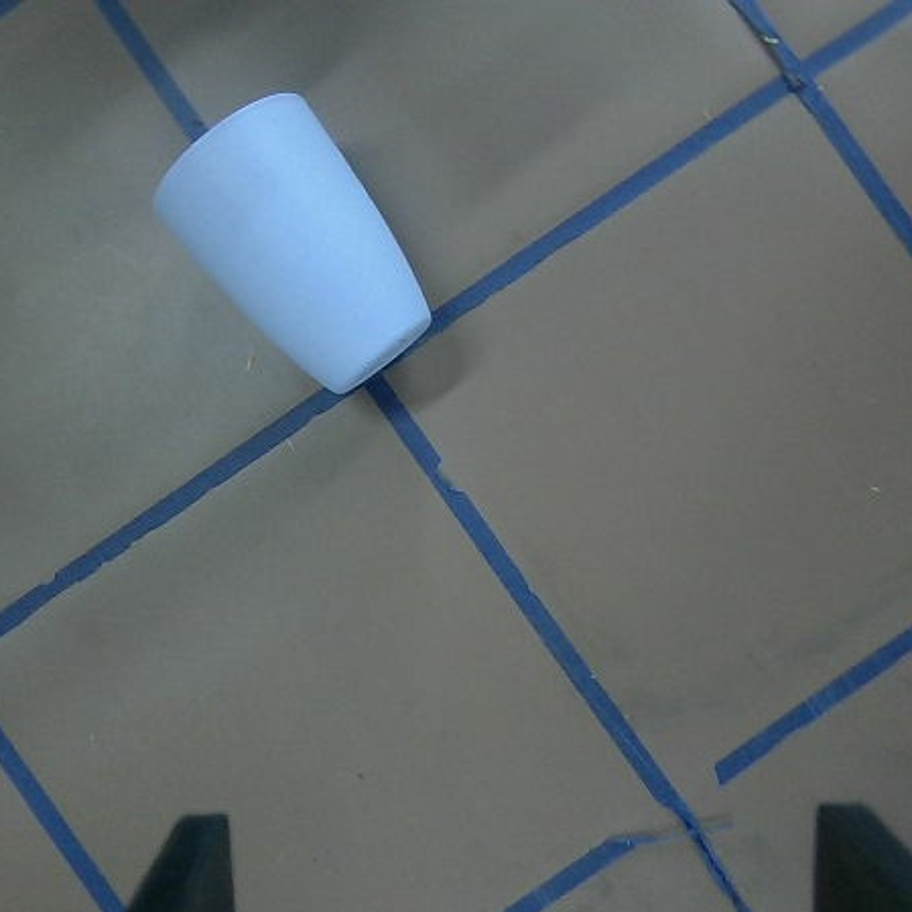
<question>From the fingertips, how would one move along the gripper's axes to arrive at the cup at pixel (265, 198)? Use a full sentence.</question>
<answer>My fingers reach the cup at pixel (265, 198) once I move 0.085 meters left, 0.149 meters up and 0.222 meters forward.</answer>
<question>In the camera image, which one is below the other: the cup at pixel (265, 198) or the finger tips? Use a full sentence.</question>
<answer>In the camera image, the finger tips are below the cup at pixel (265, 198).</answer>
